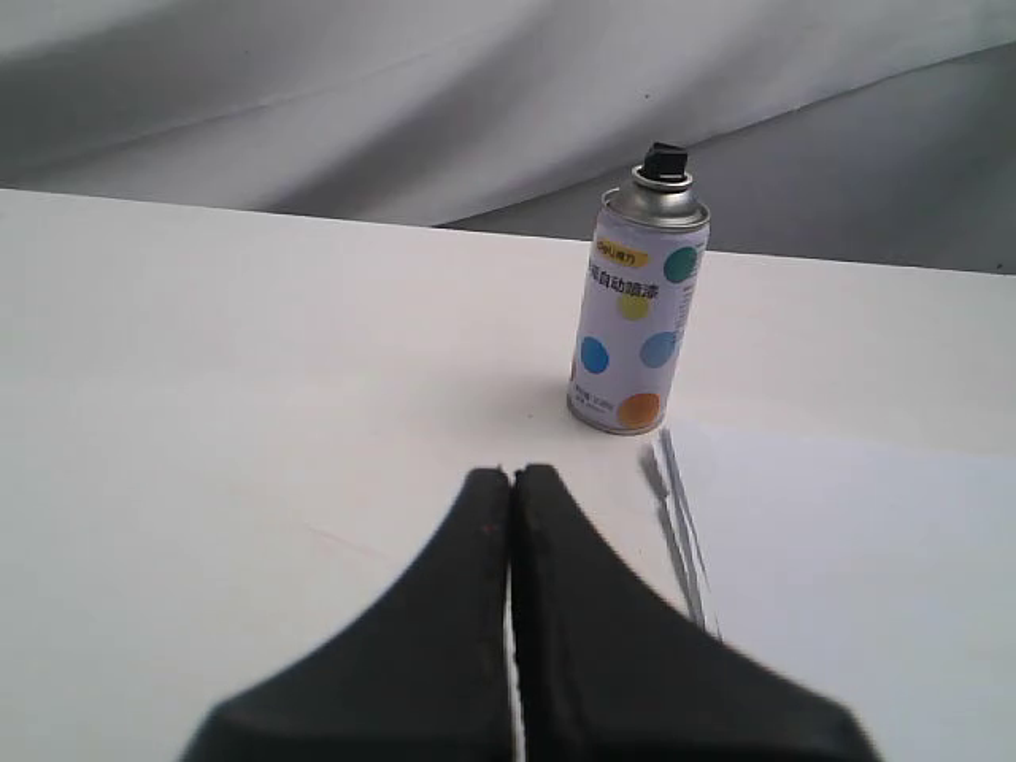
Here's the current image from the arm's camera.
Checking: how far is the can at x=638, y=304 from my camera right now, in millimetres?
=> ~413 millimetres
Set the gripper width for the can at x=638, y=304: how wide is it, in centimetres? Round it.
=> ~6 centimetres
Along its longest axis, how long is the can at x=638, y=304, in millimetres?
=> ~163 millimetres
